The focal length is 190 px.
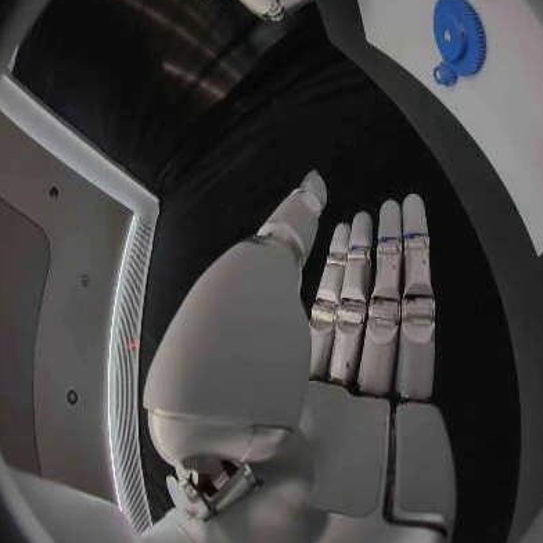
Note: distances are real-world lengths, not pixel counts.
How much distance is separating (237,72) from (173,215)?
94.1 cm

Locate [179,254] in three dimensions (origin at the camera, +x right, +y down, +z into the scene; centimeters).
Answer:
(-61.7, -9.2, 118.4)

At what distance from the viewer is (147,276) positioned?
140.2 centimetres

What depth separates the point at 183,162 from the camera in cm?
138.6

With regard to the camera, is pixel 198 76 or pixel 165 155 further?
pixel 165 155

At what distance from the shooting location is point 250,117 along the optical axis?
3.612 ft

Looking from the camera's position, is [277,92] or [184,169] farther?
[184,169]

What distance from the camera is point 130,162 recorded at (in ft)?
4.121

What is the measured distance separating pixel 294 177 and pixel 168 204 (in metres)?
1.229

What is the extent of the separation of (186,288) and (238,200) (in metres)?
0.510

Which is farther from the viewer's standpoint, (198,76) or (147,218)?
(147,218)

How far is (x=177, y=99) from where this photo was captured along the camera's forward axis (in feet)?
3.191

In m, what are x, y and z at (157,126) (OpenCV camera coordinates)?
(-0.850, -0.832, 1.088)

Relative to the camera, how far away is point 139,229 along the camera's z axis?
1418mm

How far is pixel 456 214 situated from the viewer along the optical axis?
35.5 centimetres

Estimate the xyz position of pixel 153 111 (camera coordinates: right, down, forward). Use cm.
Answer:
(-84.1, -87.4, 99.0)

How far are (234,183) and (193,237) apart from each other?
37.9cm

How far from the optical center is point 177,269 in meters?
1.154

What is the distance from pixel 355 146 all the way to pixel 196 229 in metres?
0.961

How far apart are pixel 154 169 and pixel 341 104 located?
1496 mm

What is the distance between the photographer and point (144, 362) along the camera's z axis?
3.932 feet
